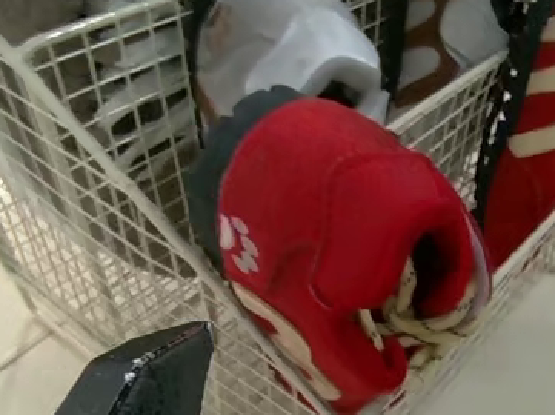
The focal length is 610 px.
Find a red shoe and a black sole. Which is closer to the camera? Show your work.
Red shoe: at (315, 208), depth ≈ 14.8 cm
Black sole: at (202, 182), depth ≈ 17.1 cm
Compare the depths: 14.8 < 17.1
Answer: red shoe
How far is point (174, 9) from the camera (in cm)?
21.9
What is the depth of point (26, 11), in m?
0.188
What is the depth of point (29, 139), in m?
0.214
